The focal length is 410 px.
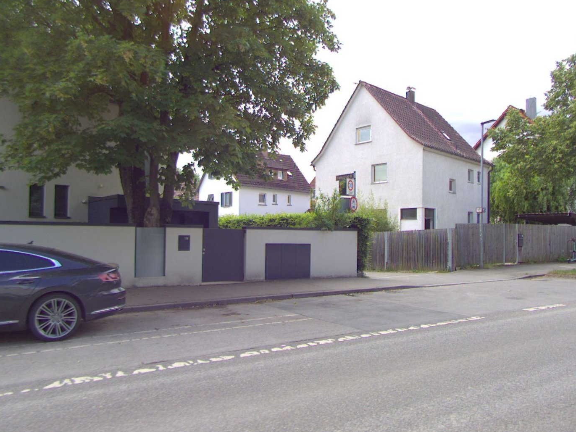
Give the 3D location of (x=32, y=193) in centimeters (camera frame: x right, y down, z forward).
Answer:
(-888, -76, 1403)

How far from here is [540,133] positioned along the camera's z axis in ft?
61.9

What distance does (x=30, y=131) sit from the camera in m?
8.20

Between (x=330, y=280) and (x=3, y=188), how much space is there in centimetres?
1096

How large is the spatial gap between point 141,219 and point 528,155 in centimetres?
1625

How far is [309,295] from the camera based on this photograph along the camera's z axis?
33.3 feet

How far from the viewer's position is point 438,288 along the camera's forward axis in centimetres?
1171

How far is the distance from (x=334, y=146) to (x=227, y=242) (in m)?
17.9

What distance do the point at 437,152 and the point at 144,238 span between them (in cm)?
1961

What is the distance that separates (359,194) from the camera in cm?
2687

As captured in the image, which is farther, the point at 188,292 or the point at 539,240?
the point at 539,240

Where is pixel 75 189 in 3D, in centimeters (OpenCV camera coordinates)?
(-771, -92, 1473)

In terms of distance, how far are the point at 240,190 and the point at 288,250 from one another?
24758 mm

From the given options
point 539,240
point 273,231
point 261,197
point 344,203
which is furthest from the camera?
point 261,197

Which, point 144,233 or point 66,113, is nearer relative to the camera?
point 66,113

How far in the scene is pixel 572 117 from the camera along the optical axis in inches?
678

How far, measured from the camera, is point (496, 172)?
101 ft

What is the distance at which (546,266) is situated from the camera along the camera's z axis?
17.2 m

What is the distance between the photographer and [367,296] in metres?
10.0

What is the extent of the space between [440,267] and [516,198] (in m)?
15.1

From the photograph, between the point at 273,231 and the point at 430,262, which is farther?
the point at 430,262

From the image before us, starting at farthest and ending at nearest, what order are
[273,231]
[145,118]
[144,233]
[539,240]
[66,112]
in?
[539,240]
[273,231]
[144,233]
[145,118]
[66,112]

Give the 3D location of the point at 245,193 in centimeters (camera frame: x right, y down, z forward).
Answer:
(-387, -195, 3779)
